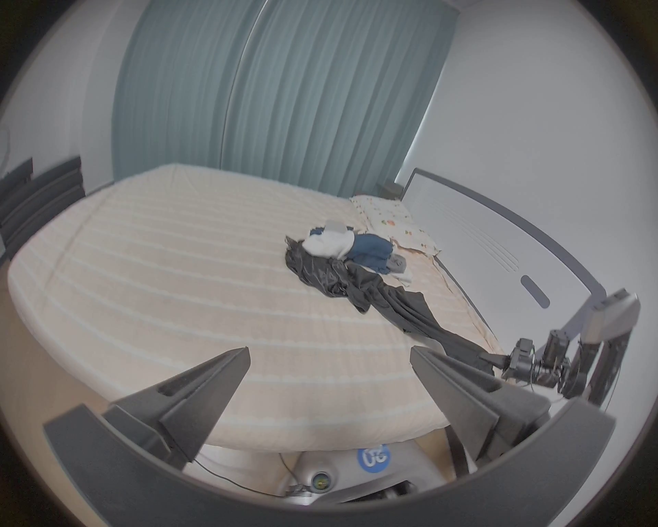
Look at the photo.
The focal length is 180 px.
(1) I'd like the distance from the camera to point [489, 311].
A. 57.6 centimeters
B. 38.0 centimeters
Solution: A. 57.6 centimeters
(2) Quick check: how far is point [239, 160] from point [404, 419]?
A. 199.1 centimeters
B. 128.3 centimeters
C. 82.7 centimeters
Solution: A. 199.1 centimeters
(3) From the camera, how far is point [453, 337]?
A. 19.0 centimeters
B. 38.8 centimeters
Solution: B. 38.8 centimeters
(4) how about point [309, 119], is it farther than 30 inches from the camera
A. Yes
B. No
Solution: A. Yes
